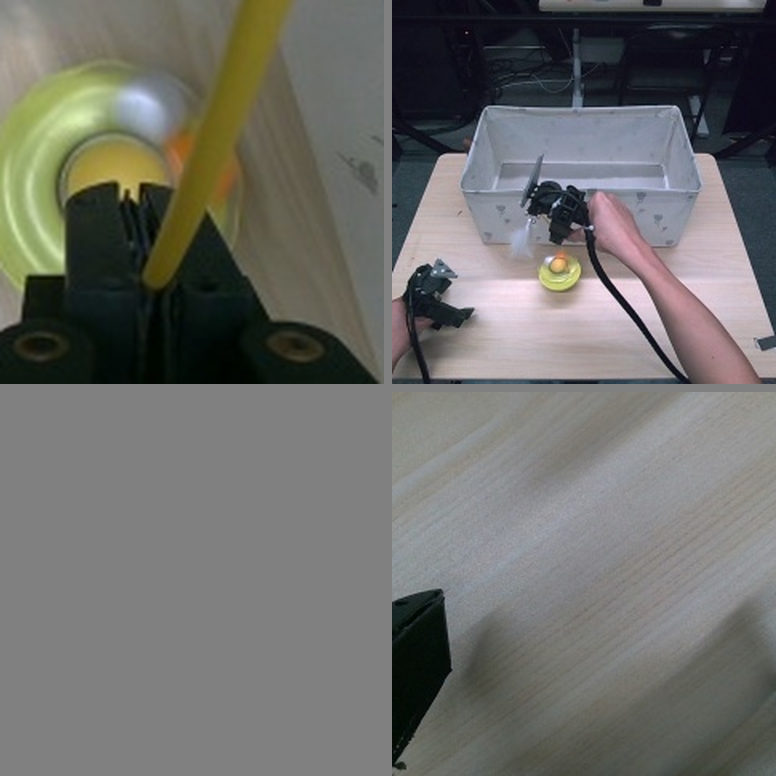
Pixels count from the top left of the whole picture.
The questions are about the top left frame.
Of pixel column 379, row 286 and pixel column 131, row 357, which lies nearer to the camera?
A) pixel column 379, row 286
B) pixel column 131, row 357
B
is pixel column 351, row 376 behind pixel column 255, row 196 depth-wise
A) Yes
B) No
B
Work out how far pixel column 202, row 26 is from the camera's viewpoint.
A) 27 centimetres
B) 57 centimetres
A
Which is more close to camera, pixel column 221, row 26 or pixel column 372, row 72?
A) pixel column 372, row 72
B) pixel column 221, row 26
A
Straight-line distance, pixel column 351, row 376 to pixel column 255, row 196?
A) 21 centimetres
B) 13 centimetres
A
